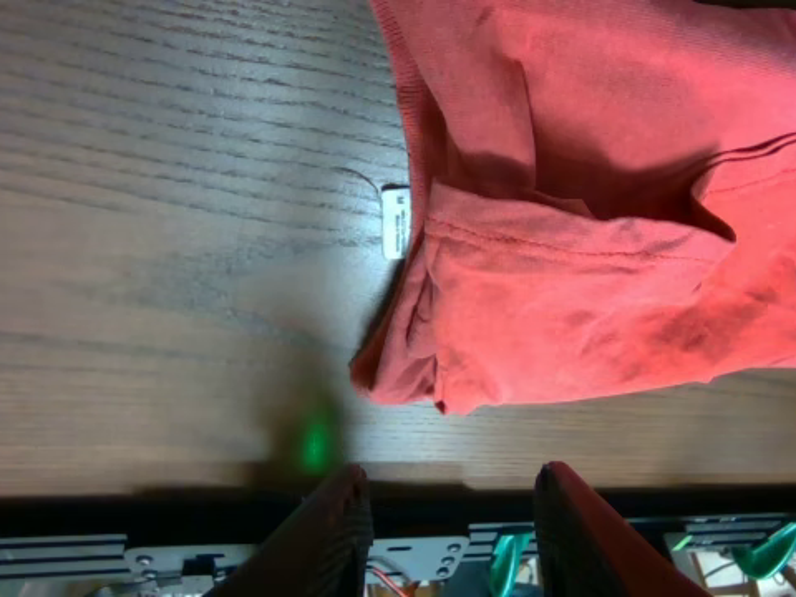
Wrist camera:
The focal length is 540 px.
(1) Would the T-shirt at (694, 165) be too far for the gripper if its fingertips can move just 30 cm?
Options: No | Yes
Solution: No
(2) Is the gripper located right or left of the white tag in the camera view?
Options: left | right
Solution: right
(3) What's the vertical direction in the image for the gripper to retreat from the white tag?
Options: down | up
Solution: down
